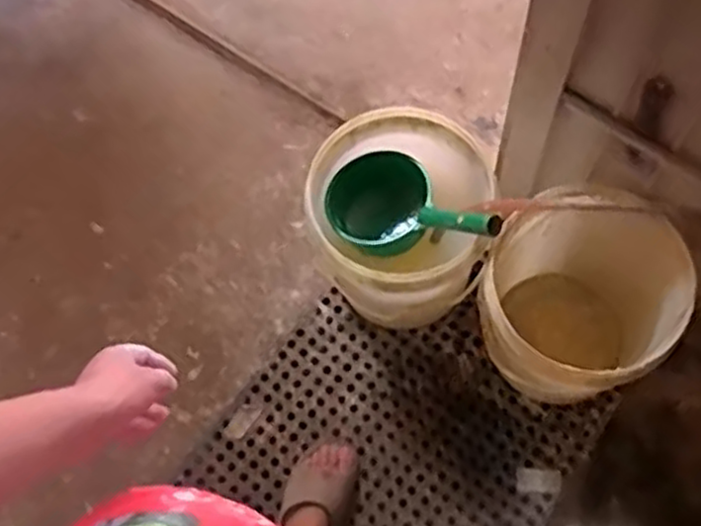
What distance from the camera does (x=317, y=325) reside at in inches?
58.75

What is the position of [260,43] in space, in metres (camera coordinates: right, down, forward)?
(-0.211, -0.520, 1.773)

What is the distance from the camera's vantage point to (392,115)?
4.150ft

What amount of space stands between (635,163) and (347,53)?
2.698 feet

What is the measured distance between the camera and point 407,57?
6.466ft

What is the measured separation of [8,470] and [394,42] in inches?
67.50

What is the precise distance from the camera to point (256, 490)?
1.39 meters

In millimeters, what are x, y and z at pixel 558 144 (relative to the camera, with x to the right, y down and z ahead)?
(332, -189, 1171)

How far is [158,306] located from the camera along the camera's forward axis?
152.1cm

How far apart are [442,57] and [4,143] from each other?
3.580 ft

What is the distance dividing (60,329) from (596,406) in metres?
1.05

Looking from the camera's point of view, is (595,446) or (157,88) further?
(157,88)

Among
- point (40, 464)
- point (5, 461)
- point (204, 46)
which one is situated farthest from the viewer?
point (204, 46)

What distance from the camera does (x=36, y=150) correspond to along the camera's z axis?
1.83 metres

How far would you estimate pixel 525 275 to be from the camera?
1.43 metres

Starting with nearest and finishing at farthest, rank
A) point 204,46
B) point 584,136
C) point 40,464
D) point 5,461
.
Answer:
point 5,461 < point 40,464 < point 584,136 < point 204,46

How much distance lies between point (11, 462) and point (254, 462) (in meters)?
0.93

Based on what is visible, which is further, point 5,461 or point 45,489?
point 45,489

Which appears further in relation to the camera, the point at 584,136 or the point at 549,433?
the point at 549,433

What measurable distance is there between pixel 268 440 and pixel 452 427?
348mm

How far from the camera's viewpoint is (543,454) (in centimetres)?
137.5

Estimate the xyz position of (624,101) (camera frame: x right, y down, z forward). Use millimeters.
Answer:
(376, -222, 997)

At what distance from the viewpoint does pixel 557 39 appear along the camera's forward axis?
0.98 metres
